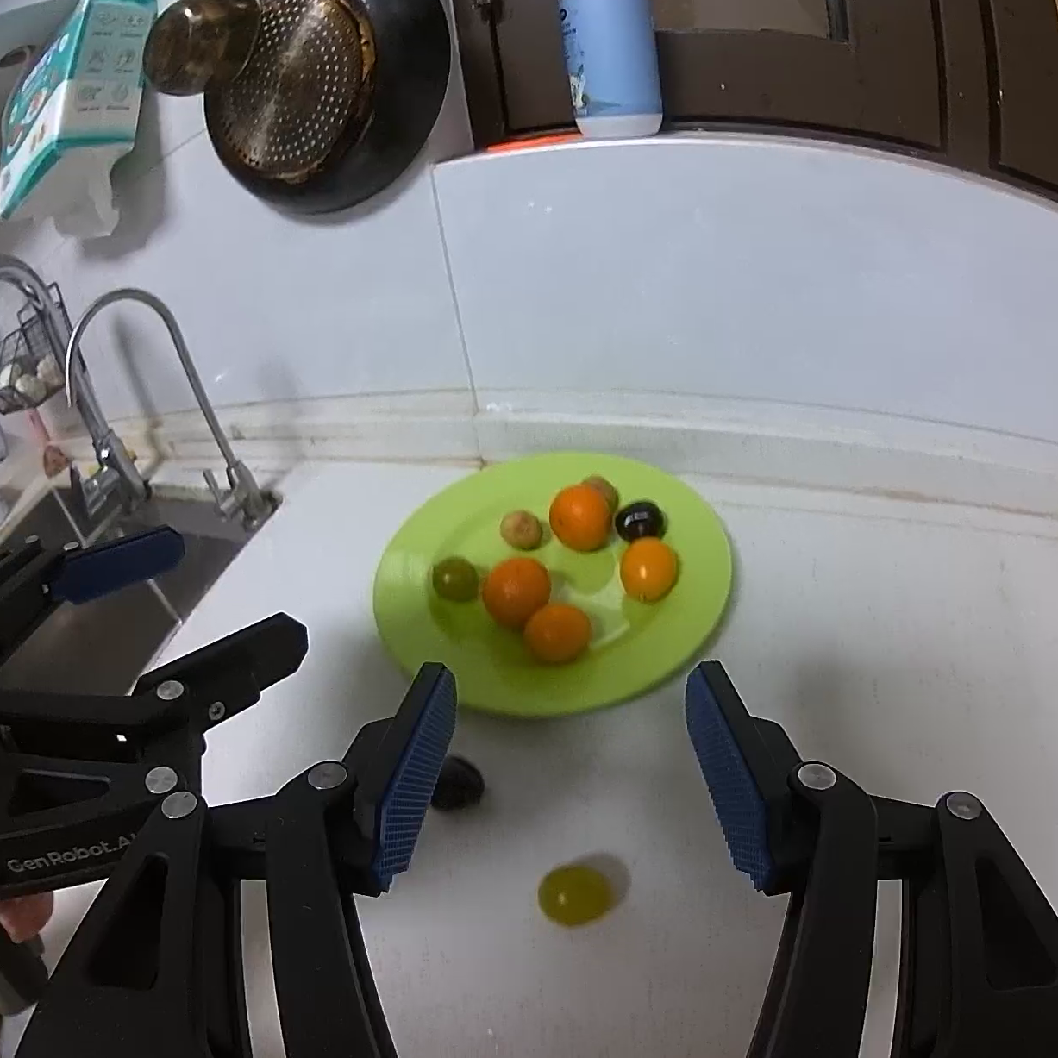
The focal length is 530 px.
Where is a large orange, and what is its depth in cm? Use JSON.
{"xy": [517, 585], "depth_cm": 27.9}
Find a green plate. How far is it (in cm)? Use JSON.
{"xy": [641, 643], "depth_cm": 27.0}
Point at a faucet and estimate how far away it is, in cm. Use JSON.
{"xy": [244, 499], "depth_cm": 42.3}
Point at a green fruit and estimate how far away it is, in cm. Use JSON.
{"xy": [455, 577], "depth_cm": 30.6}
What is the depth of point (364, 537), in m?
0.38
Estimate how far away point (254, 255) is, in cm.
36.3
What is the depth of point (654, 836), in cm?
20.3
